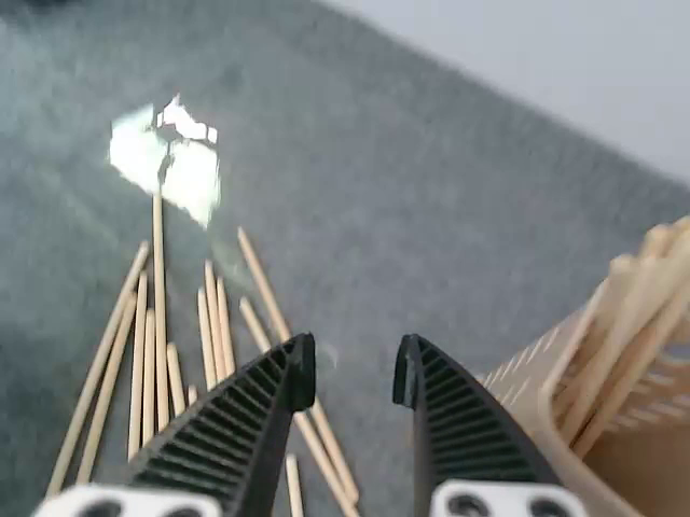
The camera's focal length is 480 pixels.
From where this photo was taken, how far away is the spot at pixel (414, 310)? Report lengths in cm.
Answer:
33.6 cm
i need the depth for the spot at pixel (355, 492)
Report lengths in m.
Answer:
0.277 m
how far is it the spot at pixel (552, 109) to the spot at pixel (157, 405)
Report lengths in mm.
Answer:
393 mm
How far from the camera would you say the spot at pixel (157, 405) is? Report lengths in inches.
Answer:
11.6 in
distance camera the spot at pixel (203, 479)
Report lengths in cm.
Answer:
8.0 cm
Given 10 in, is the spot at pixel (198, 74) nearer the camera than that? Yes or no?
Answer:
No
